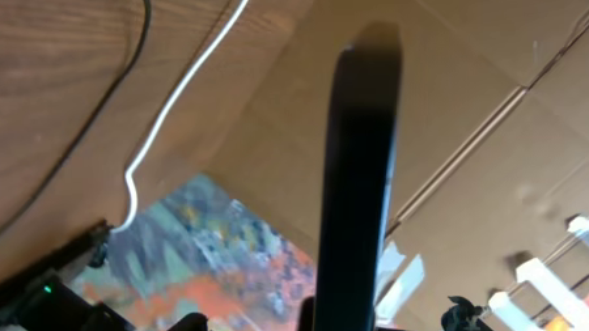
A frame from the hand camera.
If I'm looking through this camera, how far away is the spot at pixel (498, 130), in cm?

Looks like 86.2 centimeters.

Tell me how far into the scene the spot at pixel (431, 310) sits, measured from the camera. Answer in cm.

102.4 centimeters, roughly.

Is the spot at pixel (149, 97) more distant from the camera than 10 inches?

yes

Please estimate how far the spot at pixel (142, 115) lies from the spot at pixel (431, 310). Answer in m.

Roughly 0.837 meters in a straight line.

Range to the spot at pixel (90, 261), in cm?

I'd estimate 64.8 centimeters.

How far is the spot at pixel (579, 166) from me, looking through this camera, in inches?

Maybe 33.1 inches.

